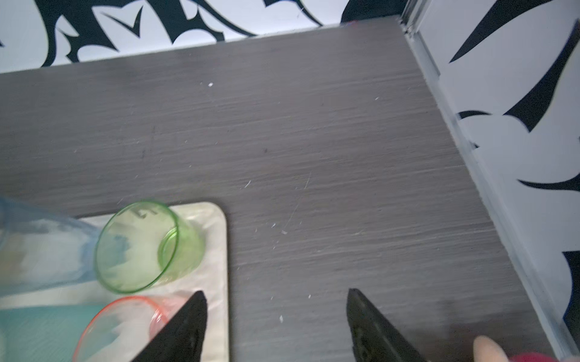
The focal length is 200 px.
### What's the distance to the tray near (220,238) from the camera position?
29.1 centimeters

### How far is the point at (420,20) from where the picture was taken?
45.2 centimeters

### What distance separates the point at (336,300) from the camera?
25.5 centimeters

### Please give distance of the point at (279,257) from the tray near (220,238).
8.8 centimeters

